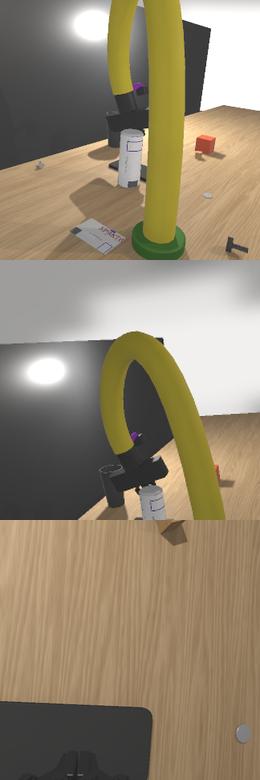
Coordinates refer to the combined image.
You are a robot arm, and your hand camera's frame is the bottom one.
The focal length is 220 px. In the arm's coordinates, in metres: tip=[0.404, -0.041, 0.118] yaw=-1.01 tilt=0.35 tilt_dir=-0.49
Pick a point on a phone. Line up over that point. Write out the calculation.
Phone: pixel (53, 733)
Where the gripper would land: (62, 730)
Offset right in the picture ≈ -0.009 m
Offset up in the picture ≈ -0.003 m
Picture right, in the arm's axes = (cos(yaw), sin(yaw)) = (cos(-1.01), sin(-1.01)) = (0.532, -0.847)
Picture up, in the arm's axes = (-sin(yaw), cos(yaw)) = (0.847, 0.532)
Move = offset right * picture right + offset up * picture up = -0.009 * (0.532, -0.847) + (-0.003) * (0.847, 0.532) = (-0.007, 0.006) m
Goal = tip + move = (0.404, -0.041) + (-0.007, 0.006) = (0.397, -0.035) m
Length of the move = sqrt((-0.007)^2 + 0.006^2) = 0.009 m
Lined up already (within 0.02 m)? 0.009 < 0.02, so yes
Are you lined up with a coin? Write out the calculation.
Coin: pixel (242, 733)
Where the gripper would land: (62, 730)
Offset right in the picture ≈ 0.209 m
Offset up in the picture ≈ -0.021 m
Picture right, in the arm's axes = (cos(yaw), sin(yaw)) = (cos(-1.01), sin(-1.01)) = (0.532, -0.847)
Picture up, in the arm's axes = (-sin(yaw), cos(yaw)) = (0.847, 0.532)
Move = offset right * picture right + offset up * picture up = 0.209 * (0.532, -0.847) + (-0.021) * (0.847, 0.532) = (0.093, -0.188) m
Goal = tip + move = (0.404, -0.041) + (0.093, -0.188) = (0.497, -0.229) m
Length of the move = sqrt(0.093^2 + (-0.188)^2) = 0.210 m
Lined up (within 0.02 m)? 0.210 >= 0.02, so no
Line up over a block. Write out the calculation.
Block: pixel (169, 520)
Where the gripper would land: (62, 730)
Offset right in the picture ≈ 0.096 m
Offset up in the picture ≈ 0.198 m
Picture right, in the arm's axes = (cos(yaw), sin(yaw)) = (cos(-1.01), sin(-1.01)) = (0.532, -0.847)
Picture up, in the arm's axes = (-sin(yaw), cos(yaw)) = (0.847, 0.532)
Move = offset right * picture right + offset up * picture up = 0.096 * (0.532, -0.847) + 0.198 * (0.847, 0.532) = (0.219, 0.024) m
Goal = tip + move = (0.404, -0.041) + (0.219, 0.024) = (0.623, -0.017) m
Length of the move = sqrt(0.219^2 + 0.024^2) = 0.220 m
Lined up already (within 0.02 m)? 0.220 >= 0.02, so no
